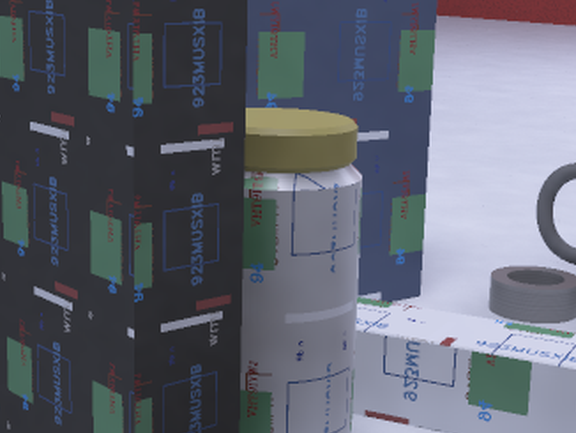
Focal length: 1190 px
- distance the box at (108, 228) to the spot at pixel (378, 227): 12.7 inches
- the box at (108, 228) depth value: 13.7 inches
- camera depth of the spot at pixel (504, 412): 18.6 inches
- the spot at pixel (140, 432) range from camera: 13.9 inches
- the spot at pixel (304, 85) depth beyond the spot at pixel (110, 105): 10.5 inches
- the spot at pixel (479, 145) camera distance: 48.5 inches
